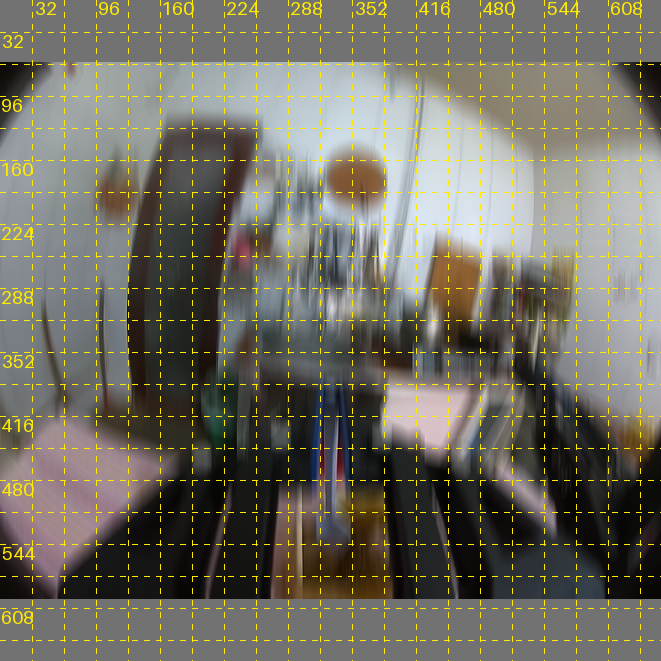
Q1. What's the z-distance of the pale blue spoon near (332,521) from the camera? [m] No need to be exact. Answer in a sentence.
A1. The pale blue spoon near (332,521) sits about 0.13 metres away.

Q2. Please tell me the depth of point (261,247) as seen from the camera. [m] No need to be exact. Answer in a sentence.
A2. It's roughly 1.21 metres from the lens.

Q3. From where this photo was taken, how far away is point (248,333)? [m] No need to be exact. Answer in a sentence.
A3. It's roughly 1.11 metres from the lens.

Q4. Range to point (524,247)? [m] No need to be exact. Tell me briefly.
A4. Approximately 1.63 metres.

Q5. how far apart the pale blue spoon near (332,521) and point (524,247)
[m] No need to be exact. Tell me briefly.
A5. Around 2.36 metres, point to point.

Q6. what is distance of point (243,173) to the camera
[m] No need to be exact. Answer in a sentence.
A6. Its depth is about 1.17 metres.

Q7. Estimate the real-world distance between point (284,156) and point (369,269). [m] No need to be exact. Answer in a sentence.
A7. I'd say 0.80 metres.

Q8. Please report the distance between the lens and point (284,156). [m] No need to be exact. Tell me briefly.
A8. Close to 1.17 metres.

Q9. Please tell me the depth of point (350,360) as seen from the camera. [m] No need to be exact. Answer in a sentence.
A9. I'd estimate 1.07 metres.

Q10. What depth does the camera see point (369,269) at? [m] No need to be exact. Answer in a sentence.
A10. I'd say 1.36 metres.

